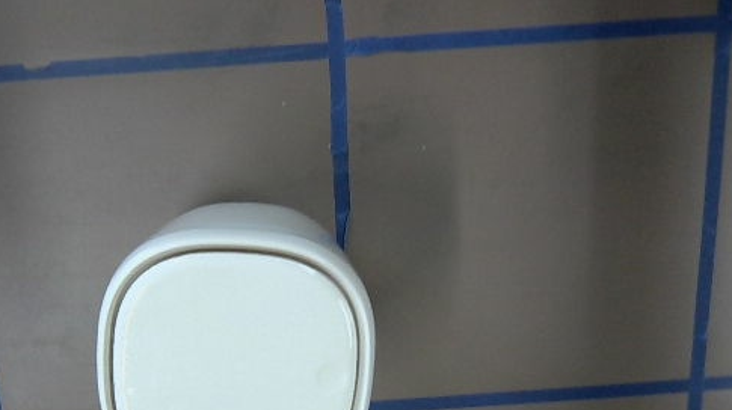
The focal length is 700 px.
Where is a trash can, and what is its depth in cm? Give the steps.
Position in the image: (237, 376)
Edges: (97, 348), (375, 348)
Size in the image = 375 - 97 = 278 px
Actual size ≈ 12.9 cm
Depth = focal length · actual size / size in the image = 700 · 12.9 / 278 = 32.5 cm
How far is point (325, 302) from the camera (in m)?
0.319
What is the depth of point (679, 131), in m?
0.433
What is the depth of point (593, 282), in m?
0.457
